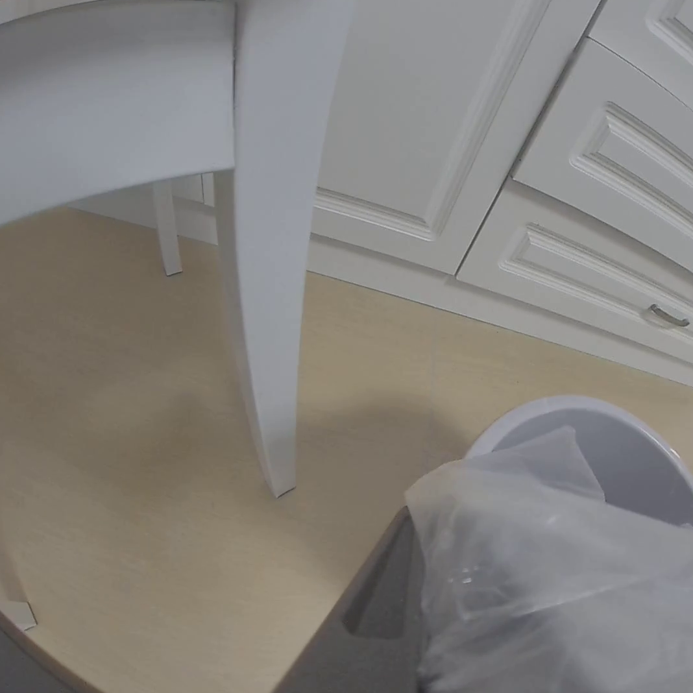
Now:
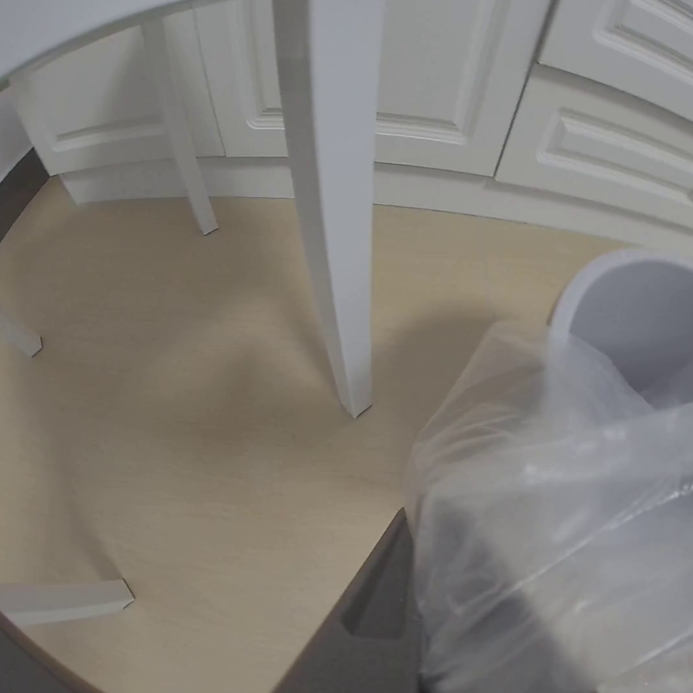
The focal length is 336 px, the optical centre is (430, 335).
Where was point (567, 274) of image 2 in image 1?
[511, 378]
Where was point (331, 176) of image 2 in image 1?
[256, 327]
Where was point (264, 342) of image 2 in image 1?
[200, 403]
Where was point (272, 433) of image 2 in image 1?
[192, 497]
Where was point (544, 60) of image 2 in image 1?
[518, 177]
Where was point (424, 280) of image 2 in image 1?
[370, 367]
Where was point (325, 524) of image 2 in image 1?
[231, 597]
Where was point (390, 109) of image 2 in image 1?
[365, 197]
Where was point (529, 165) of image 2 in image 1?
[490, 270]
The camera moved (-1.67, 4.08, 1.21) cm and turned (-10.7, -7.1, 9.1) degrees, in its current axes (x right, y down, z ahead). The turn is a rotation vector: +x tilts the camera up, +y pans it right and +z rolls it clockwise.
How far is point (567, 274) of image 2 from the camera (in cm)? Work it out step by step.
Match in image 1: (511, 378)
Lens distortion: too large to triangulate
Depth by eye: about 51.1 cm
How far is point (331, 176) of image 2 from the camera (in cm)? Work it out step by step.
Match in image 1: (256, 327)
Lens distortion: too large to triangulate
Depth by eye: about 11.2 cm
